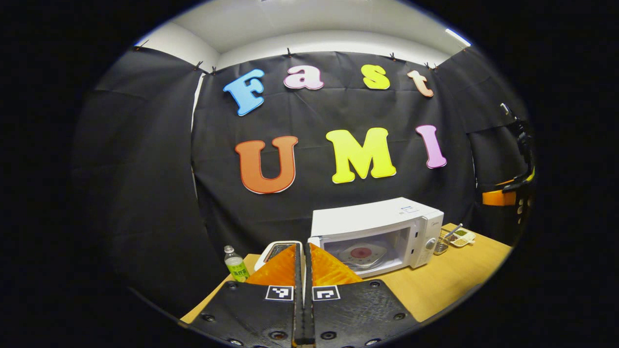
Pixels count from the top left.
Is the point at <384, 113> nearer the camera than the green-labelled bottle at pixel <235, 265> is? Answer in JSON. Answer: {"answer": false}
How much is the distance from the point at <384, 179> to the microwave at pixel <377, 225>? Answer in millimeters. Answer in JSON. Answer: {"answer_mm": 430}
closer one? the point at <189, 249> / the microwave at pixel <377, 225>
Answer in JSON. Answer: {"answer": "microwave at pixel <377, 225>"}
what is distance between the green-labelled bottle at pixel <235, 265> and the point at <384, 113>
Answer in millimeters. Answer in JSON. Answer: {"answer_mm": 1005}
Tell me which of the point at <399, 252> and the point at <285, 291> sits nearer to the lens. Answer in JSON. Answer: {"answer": "point at <285, 291>"}
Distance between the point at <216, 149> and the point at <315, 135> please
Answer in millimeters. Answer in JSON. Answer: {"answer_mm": 485}
